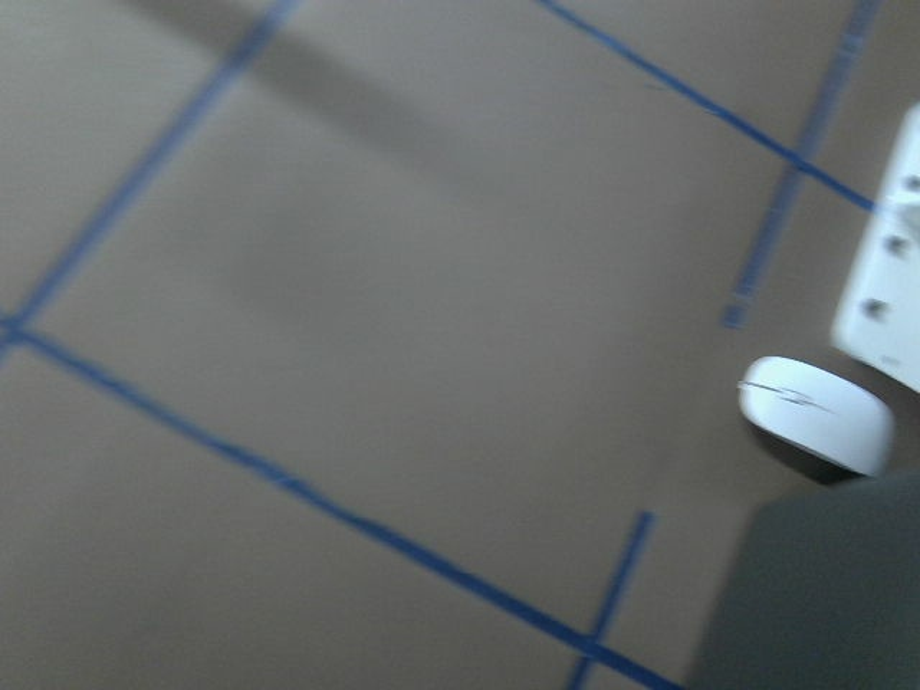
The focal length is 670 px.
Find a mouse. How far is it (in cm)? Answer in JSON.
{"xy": [797, 401], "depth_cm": 46.4}
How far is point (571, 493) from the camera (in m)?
0.431
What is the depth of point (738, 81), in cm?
53.9
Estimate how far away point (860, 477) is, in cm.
47.0
